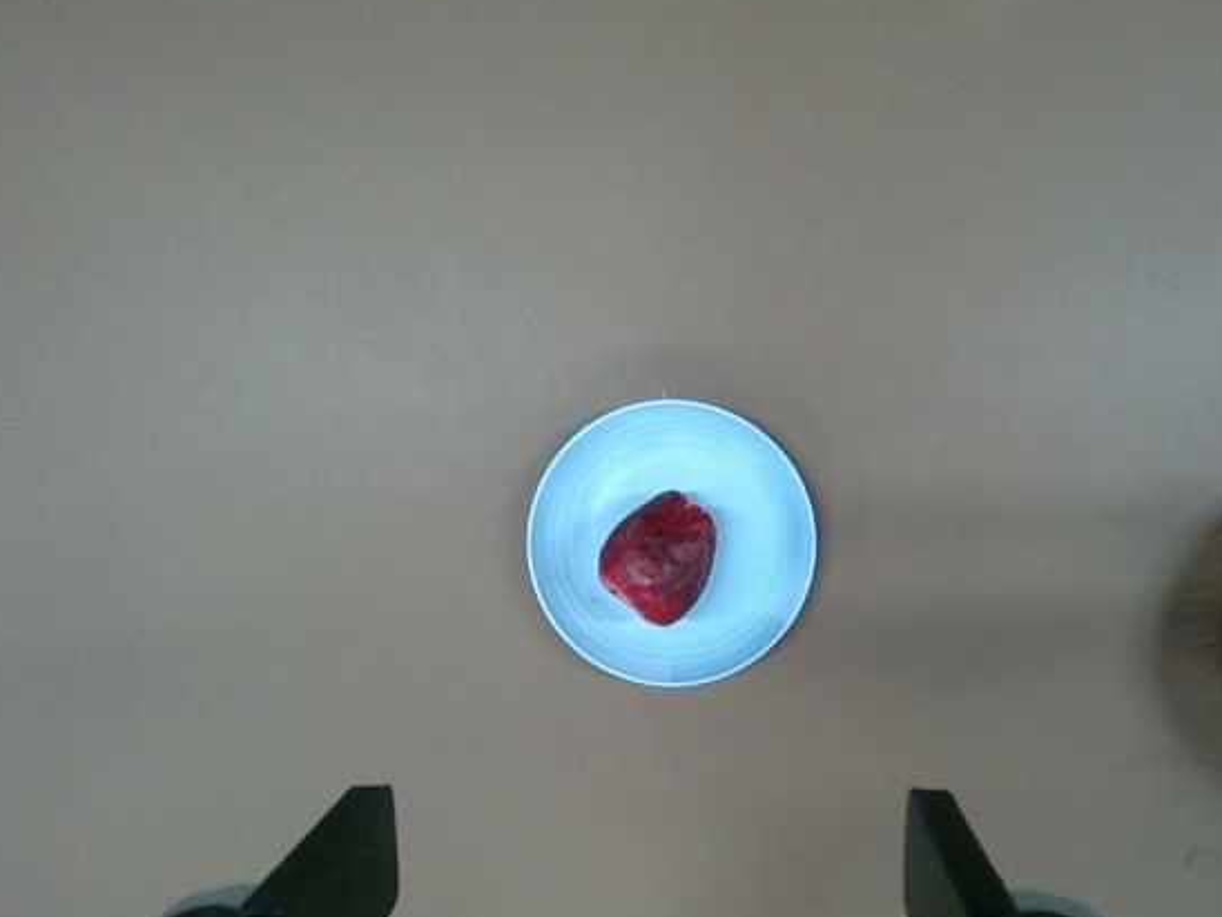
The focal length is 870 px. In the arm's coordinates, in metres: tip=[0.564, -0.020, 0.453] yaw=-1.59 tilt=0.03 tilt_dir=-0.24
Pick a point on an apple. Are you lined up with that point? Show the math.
Apple: pixel (661, 556)
Going straight down, the gripper lands at: (685, 578)
Error right in the image ≈ -0.015 m
Error up in the image ≈ 0.015 m
Image right, in the arm's axes = (cos(yaw), sin(yaw)) = (cos(-1.59), sin(-1.59)) = (-0.019, -1.000)
Image up, in the arm's axes = (-sin(yaw), cos(yaw)) = (1.000, -0.019)
Move = error right × image right + error up × image up = -0.015 × (-0.019, -1.000) + 0.015 × (1.000, -0.019) = (0.015, 0.015) m
New position = tip + move = (0.564, -0.020) + (0.015, 0.015) = (0.579, -0.005) m
Length of the move = √(0.015² + 0.015²) = 0.021 m
Lined up (within 0.02 m)? 0.021 ≥ 0.02, so no
